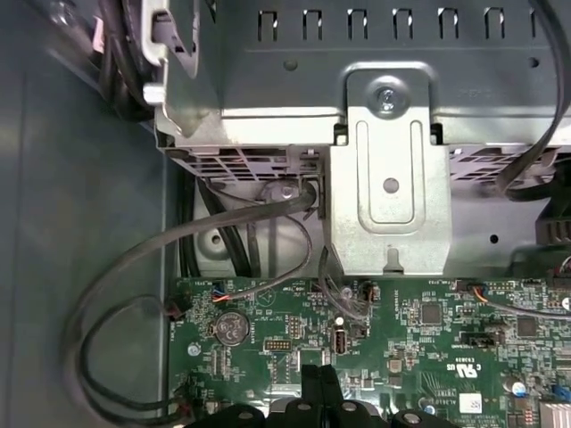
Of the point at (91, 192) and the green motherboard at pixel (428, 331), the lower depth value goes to the point at (91, 192).
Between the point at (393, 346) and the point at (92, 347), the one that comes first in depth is the point at (92, 347).
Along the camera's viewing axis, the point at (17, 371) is 10.2 centimetres out.
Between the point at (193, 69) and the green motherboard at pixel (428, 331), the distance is 19.6 centimetres.
